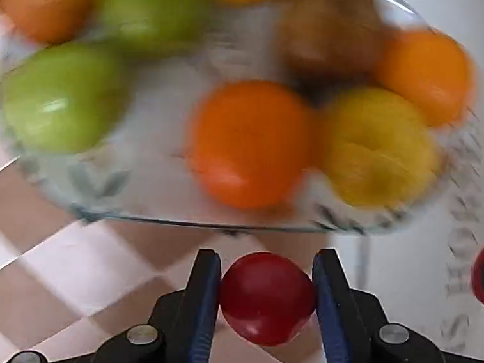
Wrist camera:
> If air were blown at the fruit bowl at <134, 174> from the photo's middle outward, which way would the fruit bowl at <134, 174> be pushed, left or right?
Left.
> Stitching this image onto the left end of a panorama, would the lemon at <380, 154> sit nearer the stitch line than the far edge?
Yes.
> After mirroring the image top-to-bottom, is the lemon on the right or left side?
Right.
